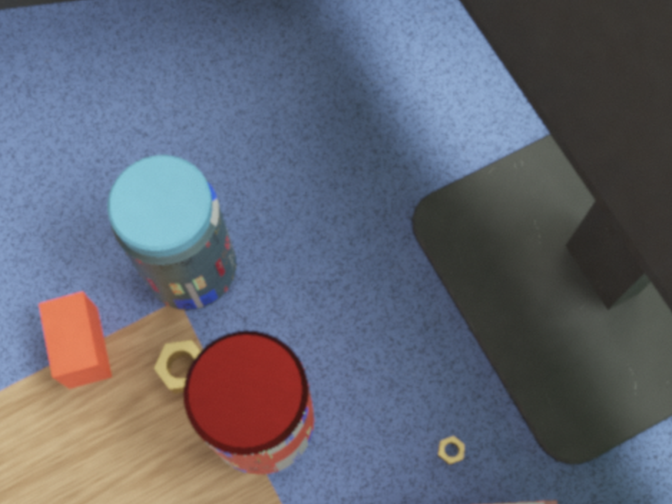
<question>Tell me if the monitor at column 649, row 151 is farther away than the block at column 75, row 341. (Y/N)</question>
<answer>N</answer>
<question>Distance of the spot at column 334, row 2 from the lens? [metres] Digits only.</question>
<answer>0.744</answer>
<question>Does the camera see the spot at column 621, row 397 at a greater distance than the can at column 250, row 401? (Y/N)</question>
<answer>Y</answer>
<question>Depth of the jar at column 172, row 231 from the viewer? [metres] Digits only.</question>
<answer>0.539</answer>
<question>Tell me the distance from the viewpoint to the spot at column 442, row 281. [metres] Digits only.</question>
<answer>0.656</answer>
